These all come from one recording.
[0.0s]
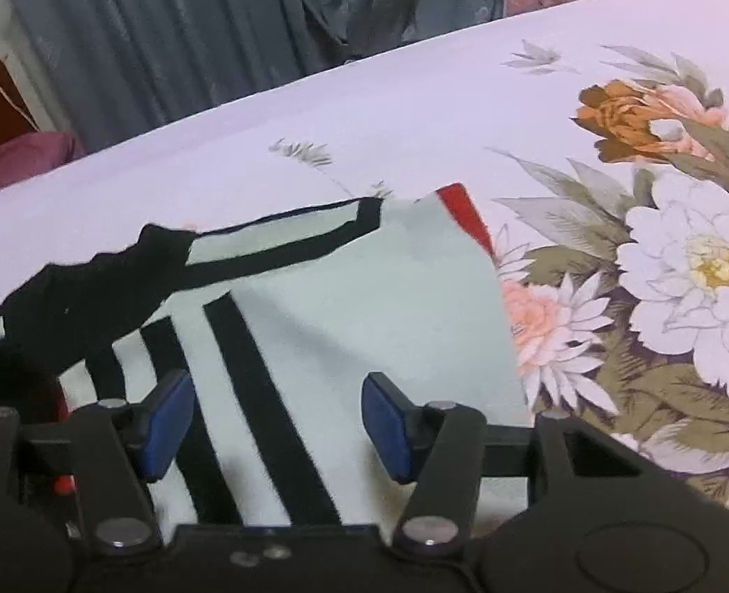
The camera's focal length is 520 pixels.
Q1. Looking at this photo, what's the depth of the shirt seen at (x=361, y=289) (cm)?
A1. 26.4 cm

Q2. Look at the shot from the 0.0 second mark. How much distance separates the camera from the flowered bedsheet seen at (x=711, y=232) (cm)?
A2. 24.9 cm

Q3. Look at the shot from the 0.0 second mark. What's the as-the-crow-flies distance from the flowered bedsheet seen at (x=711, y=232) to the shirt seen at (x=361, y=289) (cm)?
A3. 20.6 cm

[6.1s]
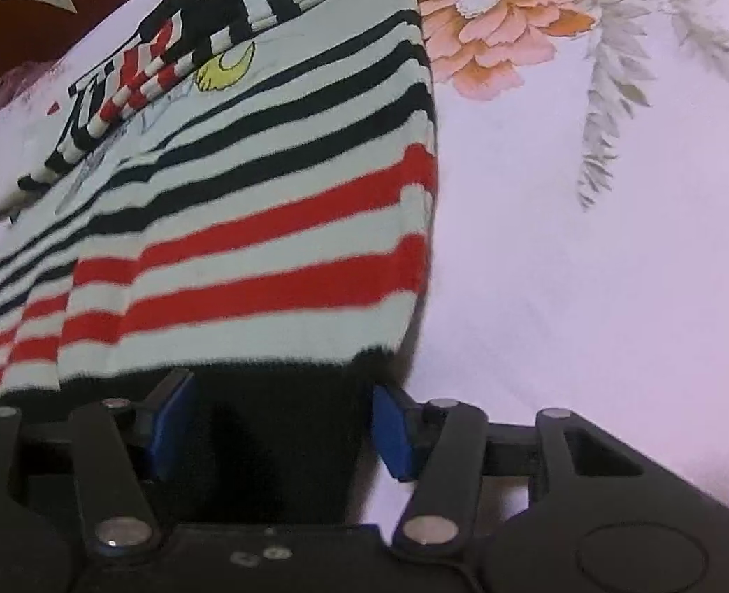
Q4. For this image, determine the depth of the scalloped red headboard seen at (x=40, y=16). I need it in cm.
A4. 154.5 cm

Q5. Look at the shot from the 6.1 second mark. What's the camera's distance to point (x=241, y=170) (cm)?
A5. 24.8 cm

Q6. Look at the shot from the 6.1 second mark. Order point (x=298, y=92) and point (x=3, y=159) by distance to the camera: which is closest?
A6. point (x=298, y=92)

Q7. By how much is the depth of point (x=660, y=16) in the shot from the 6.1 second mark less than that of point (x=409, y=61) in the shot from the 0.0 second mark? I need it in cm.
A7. 29.9 cm

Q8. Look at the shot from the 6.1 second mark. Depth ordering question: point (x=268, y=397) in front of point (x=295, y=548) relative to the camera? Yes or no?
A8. no

